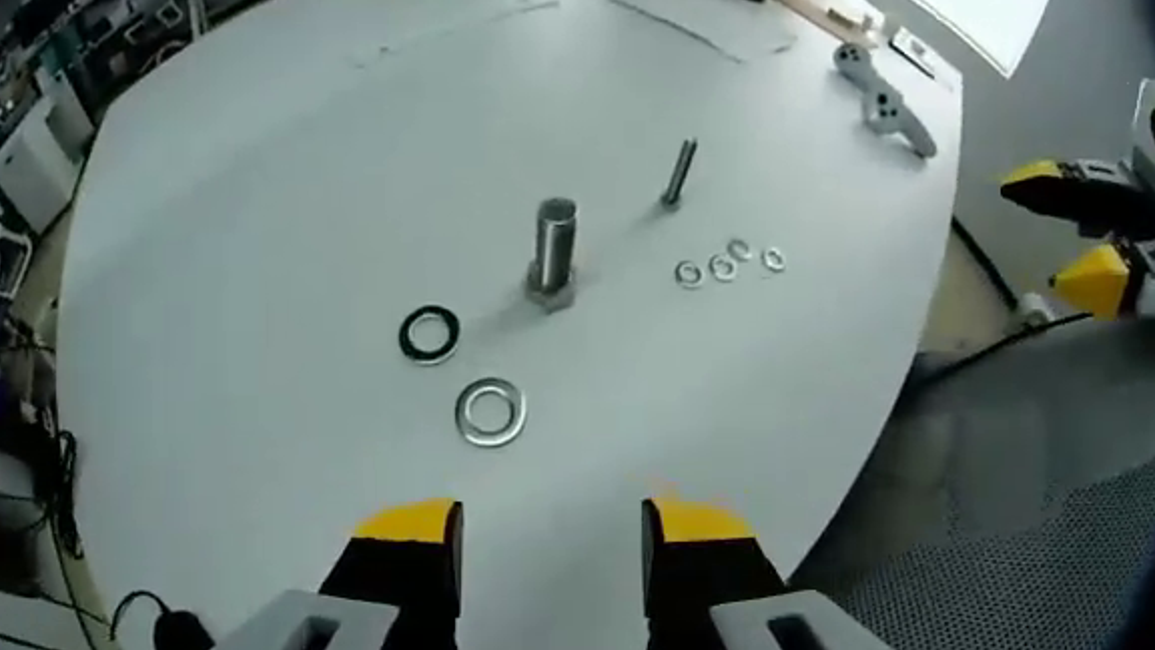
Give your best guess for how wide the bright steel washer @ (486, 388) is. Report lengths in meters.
0.036 meters
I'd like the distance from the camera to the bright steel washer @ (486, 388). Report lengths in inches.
8.6 inches
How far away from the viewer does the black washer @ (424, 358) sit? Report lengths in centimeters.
22.4 centimeters
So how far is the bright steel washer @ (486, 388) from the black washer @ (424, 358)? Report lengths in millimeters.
38 millimeters
